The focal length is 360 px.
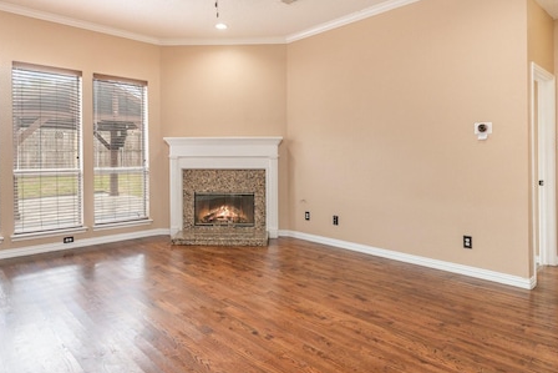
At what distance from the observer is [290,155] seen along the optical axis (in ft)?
18.2

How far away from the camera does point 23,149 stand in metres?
4.21

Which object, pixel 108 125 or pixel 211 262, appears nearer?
pixel 211 262

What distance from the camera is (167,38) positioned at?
17.3 ft

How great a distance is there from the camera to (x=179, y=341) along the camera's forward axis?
95.3 inches

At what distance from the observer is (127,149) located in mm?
5172

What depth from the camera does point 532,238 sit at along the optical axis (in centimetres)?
355

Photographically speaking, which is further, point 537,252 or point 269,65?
point 269,65

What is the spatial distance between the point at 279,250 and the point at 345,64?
2628mm

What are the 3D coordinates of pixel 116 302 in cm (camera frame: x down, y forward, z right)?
(98, 300, -139)

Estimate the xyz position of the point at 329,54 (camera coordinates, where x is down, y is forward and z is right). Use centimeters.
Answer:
(-185, 493, 69)

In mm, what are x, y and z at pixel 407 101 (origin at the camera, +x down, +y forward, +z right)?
(-994, 4220, 1484)

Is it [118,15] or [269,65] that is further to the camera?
[269,65]

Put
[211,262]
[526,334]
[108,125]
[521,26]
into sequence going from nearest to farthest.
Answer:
[526,334]
[521,26]
[211,262]
[108,125]

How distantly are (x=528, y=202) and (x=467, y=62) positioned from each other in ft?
4.84

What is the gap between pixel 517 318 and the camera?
291cm

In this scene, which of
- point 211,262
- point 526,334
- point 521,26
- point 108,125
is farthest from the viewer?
point 108,125

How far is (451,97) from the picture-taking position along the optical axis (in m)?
3.88

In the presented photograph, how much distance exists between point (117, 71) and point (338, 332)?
4.51 metres

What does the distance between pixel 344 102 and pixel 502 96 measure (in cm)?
182

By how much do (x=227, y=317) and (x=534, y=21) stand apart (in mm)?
3943

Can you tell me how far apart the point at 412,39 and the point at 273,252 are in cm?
305

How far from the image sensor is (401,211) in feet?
14.3
